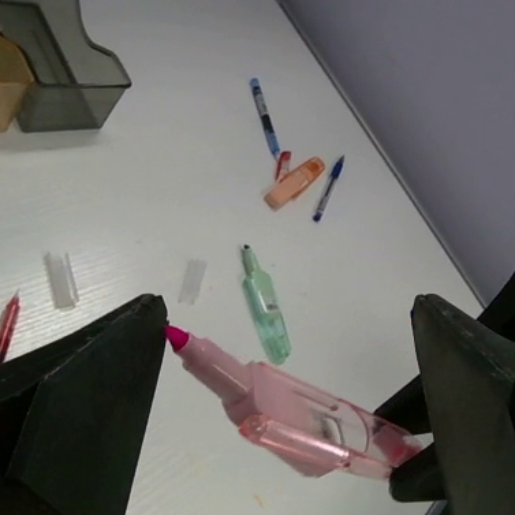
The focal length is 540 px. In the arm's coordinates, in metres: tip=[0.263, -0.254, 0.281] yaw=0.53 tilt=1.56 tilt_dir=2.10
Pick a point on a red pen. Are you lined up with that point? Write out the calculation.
Red pen: pixel (2, 339)
Going straight down, the gripper lands at: (223, 354)
Gap right in the image ≈ -0.052 m
Gap up in the image ≈ 0.088 m
Image right, in the arm's axes = (cos(yaw), sin(yaw)) = (cos(0.53), sin(0.53)) = (0.863, 0.506)
Image up, in the arm's axes = (-sin(yaw), cos(yaw)) = (-0.506, 0.863)
Move = gap right × image right + gap up × image up = -0.052 × (0.863, 0.506) + 0.088 × (-0.506, 0.863) = (-0.089, 0.050) m
Target = tip + move = (0.263, -0.254) + (-0.089, 0.050) = (0.174, -0.204) m
Length of the move = √((-0.089)² + 0.050²) = 0.102 m
Lined up (within 0.02 m)? 0.102 ≥ 0.02, so no
